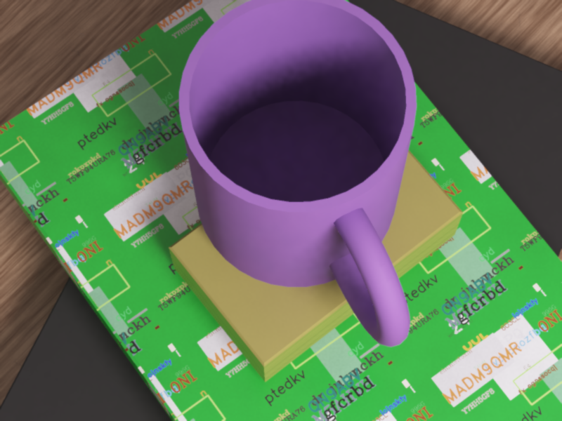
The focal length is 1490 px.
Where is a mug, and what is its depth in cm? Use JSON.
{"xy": [303, 140], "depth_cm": 51.9}
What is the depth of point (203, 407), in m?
0.52
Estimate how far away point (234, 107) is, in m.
0.51
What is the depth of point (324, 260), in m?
0.48
